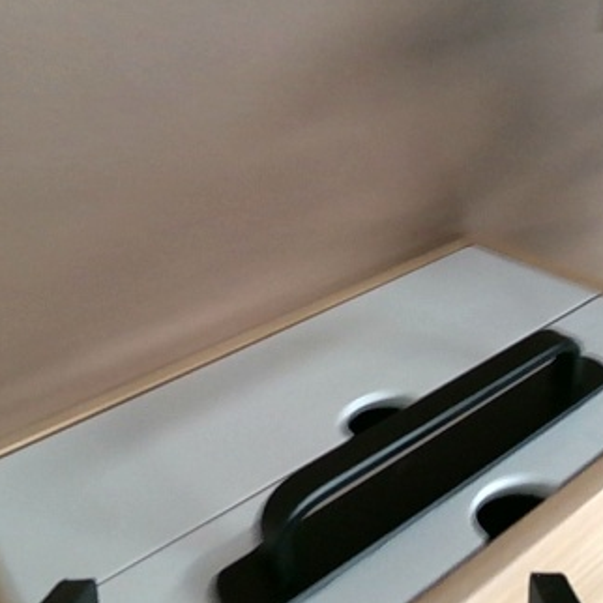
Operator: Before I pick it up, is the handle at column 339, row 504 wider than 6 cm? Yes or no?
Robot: no
